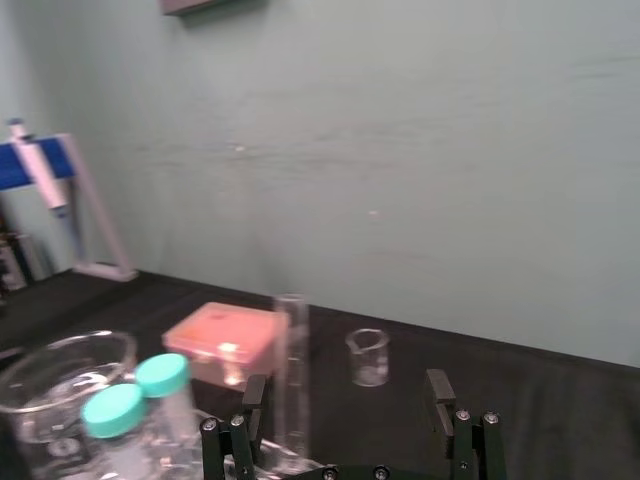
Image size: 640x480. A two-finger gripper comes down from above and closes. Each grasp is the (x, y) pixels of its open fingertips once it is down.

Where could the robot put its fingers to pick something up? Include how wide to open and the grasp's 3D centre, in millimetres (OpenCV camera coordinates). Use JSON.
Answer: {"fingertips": [[341, 363], [397, 360]], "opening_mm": 61, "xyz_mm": [49, 126, 427]}

